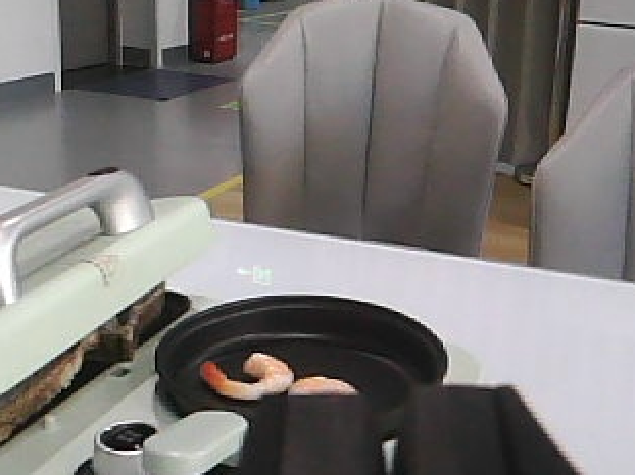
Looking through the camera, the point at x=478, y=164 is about 174cm away.
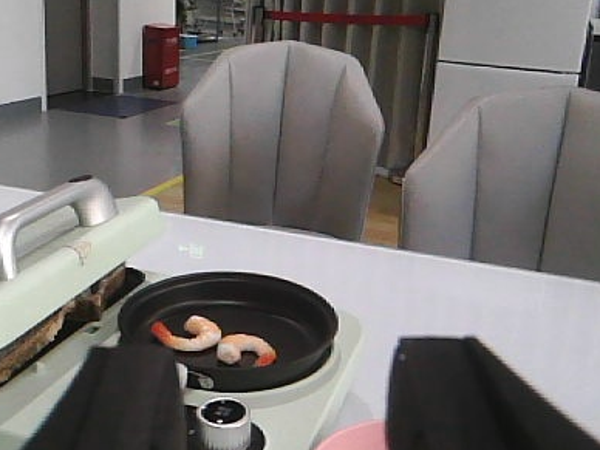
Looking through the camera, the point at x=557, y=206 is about 134cm away.
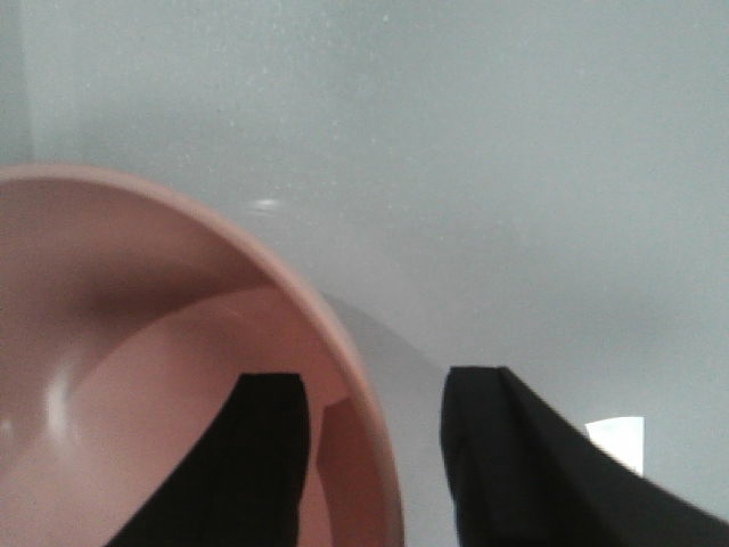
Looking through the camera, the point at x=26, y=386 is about 15cm away.
